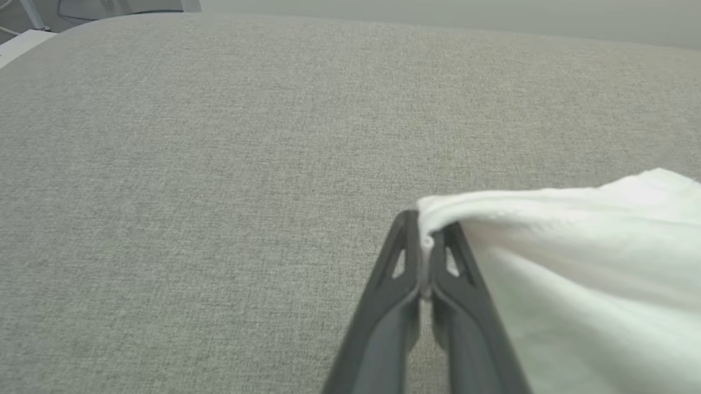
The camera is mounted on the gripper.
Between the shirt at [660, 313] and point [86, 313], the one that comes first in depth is the shirt at [660, 313].
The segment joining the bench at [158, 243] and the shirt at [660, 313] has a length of 20.9 cm.
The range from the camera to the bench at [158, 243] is 21.8 cm.
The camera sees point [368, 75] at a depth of 31.8 cm.
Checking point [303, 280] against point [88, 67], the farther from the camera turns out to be point [88, 67].
